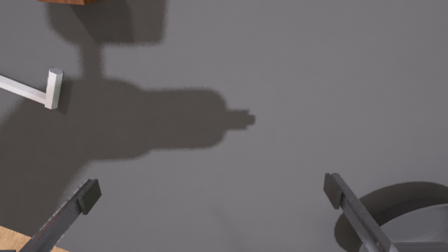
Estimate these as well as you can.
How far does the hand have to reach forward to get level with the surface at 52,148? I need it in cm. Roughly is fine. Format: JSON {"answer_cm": 9}
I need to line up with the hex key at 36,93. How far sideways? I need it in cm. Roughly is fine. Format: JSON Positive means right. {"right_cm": -13}
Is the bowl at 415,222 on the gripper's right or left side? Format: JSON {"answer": "right"}
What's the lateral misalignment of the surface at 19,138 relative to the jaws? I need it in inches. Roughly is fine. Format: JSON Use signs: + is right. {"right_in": -7}
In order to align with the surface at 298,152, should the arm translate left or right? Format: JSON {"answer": "right"}
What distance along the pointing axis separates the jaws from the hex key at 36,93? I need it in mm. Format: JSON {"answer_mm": 76}
